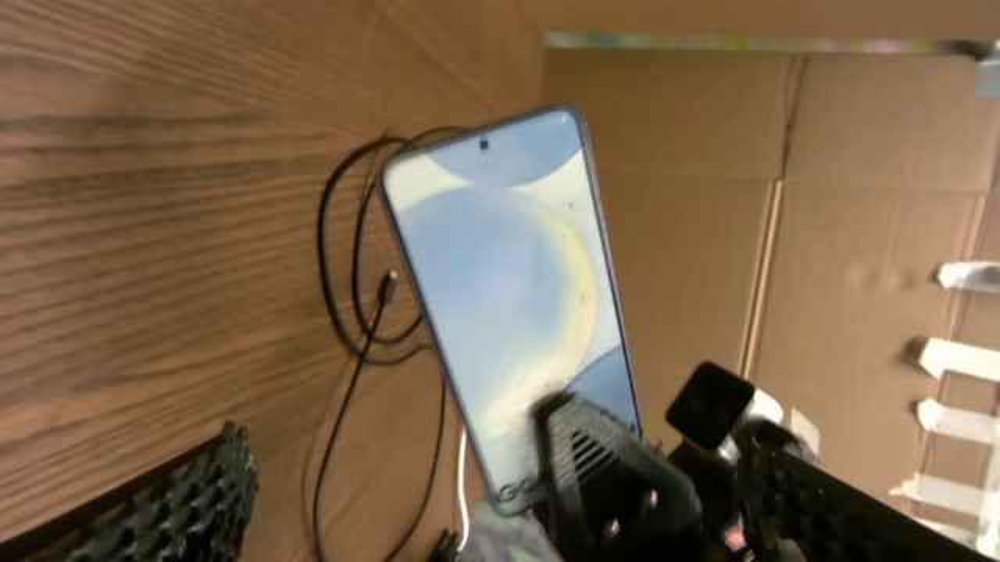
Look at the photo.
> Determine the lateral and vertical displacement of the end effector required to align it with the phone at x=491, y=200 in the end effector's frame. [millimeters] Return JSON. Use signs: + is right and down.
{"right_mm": -3, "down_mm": -20}
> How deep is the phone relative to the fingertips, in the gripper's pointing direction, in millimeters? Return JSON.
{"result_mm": 99}
